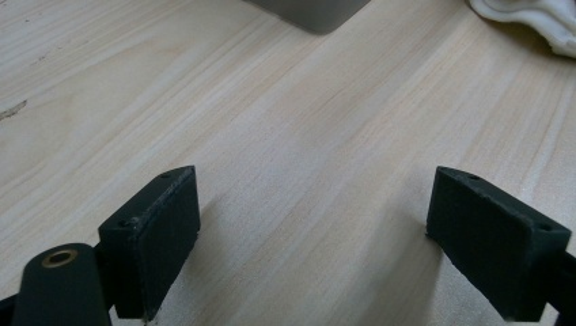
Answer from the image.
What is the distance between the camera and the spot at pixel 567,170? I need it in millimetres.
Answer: 114 mm.
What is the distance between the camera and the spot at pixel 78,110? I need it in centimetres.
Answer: 12.9 cm.
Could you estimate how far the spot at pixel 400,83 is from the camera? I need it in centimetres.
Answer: 13.6 cm.
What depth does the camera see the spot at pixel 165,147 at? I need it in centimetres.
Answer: 12.0 cm.
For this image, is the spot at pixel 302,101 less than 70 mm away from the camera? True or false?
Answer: False.
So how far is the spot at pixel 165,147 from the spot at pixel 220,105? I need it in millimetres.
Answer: 30 mm.
